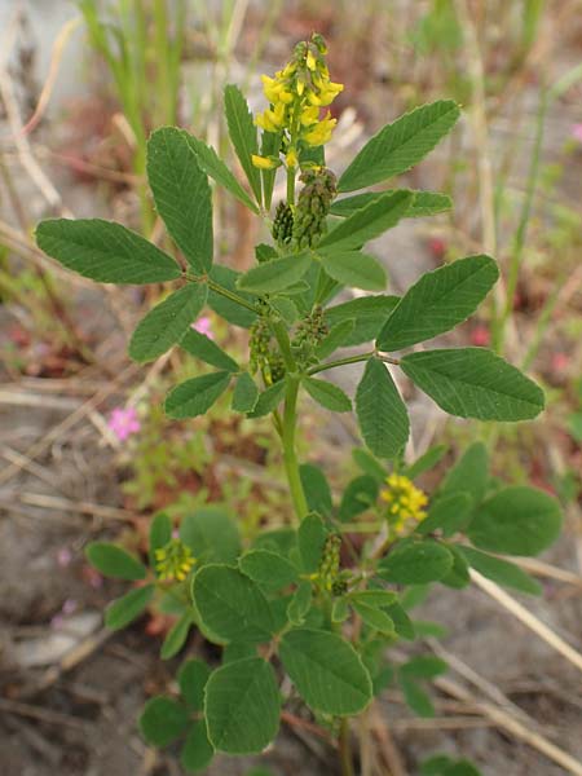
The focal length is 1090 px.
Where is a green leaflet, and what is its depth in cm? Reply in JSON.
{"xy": [105, 251], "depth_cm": 16.0}
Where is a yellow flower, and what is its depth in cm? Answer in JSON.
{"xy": [299, 100], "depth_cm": 15.0}
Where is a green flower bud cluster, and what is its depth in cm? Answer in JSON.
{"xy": [313, 206], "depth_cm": 14.9}
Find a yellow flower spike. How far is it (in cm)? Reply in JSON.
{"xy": [404, 502], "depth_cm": 20.9}
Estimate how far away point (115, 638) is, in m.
0.286
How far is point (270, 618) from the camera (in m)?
0.191
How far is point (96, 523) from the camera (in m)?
0.310
